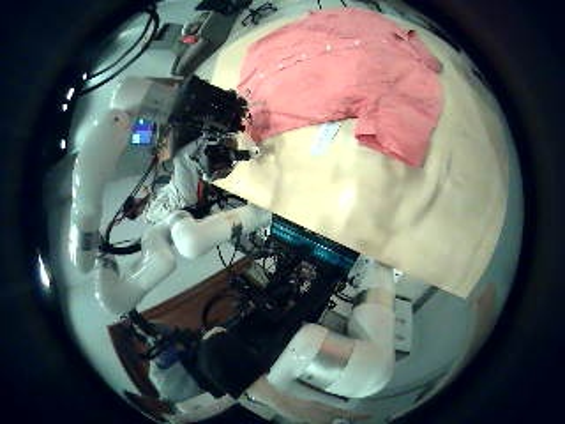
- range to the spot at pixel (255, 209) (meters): 0.476
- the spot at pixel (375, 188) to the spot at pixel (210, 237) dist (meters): 0.418
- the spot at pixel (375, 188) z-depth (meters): 0.242
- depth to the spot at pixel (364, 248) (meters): 0.282
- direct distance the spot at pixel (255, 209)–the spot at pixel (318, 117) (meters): 0.350
